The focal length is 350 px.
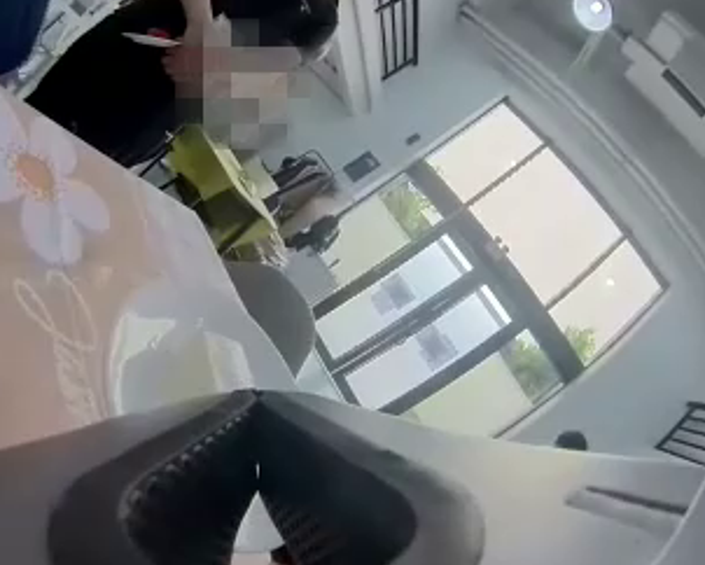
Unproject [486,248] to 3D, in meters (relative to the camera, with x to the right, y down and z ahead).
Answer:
(1.663, -0.384, 4.422)

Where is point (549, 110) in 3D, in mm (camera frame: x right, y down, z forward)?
(2782, -2178, 4372)

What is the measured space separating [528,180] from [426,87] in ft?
6.072

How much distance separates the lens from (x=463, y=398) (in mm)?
4279

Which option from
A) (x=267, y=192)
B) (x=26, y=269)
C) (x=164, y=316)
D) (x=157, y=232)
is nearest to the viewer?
(x=26, y=269)

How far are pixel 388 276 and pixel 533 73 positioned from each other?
3.294 m

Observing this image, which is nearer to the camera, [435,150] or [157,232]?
[157,232]

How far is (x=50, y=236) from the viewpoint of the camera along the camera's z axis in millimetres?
184

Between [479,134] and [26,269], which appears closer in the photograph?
[26,269]

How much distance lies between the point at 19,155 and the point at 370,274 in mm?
4315

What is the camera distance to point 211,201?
139.0 cm

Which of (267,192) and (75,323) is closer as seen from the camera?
(75,323)

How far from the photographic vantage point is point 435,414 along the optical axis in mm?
4268

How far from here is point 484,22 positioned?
4142 mm

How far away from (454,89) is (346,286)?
10.026ft

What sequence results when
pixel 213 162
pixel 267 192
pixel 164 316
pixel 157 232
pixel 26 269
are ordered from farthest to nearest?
pixel 267 192 → pixel 213 162 → pixel 157 232 → pixel 164 316 → pixel 26 269

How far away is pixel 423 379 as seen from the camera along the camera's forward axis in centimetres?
432.4

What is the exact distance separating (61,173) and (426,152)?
4679 millimetres

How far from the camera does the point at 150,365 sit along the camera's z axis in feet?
0.761

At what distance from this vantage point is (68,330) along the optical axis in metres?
0.169

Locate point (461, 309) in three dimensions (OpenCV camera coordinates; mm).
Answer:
(1303, 333, 4377)

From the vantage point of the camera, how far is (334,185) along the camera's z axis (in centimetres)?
434.2

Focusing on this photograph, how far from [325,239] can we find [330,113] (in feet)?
6.194
